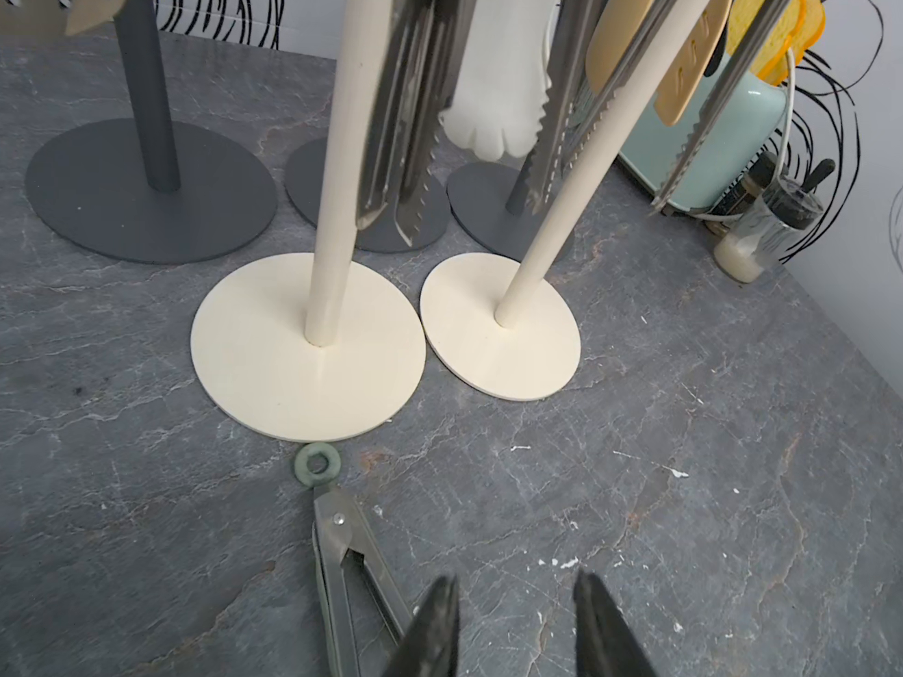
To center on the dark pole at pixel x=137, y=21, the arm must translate left.
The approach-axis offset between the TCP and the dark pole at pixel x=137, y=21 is 22.6 centimetres.
